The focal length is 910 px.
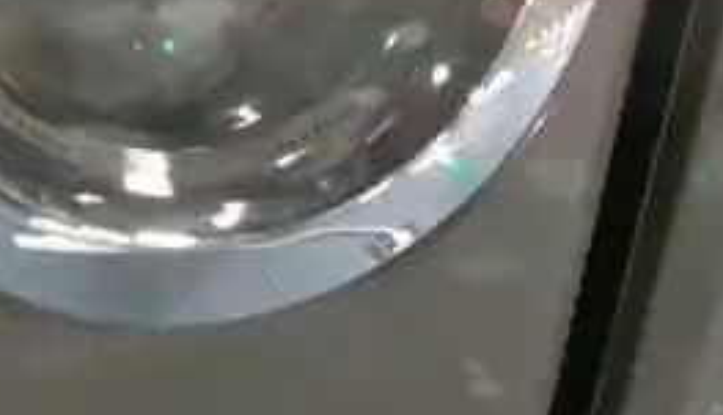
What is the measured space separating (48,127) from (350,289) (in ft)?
0.794

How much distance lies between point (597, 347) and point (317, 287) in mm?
319

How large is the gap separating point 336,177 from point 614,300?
31.3 centimetres

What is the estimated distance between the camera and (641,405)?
0.819 meters

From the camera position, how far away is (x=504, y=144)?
0.662 meters

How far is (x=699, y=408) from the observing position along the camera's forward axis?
82.7 cm

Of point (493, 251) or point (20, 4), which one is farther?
point (493, 251)

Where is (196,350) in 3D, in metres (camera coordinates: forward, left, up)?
(0.625, 0.117, -0.101)

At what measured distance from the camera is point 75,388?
0.593 meters

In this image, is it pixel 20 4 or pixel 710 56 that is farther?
pixel 710 56

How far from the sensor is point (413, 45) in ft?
2.091

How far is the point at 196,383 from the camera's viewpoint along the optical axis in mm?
633

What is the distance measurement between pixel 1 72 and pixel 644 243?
522 mm

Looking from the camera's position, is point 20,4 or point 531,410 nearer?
point 20,4

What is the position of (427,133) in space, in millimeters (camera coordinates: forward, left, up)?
(641, -43, 50)

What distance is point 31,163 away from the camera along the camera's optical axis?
530 millimetres

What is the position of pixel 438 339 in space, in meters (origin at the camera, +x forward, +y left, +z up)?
(0.722, -0.059, -0.105)

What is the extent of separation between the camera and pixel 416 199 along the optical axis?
64.2 centimetres

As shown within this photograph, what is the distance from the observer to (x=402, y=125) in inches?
25.17

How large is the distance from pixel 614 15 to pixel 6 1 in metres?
0.430

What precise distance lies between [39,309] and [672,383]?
1.796 ft
